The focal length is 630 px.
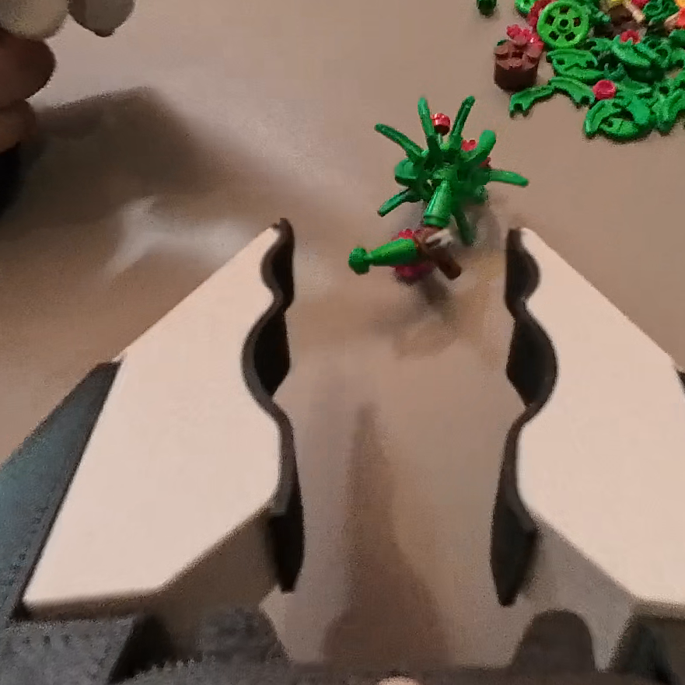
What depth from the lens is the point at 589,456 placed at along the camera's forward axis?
76 millimetres

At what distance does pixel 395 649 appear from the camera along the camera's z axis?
152 millimetres

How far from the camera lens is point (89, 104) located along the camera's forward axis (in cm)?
24.4

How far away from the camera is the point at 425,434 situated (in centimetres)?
17.1

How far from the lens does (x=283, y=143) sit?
0.221 meters
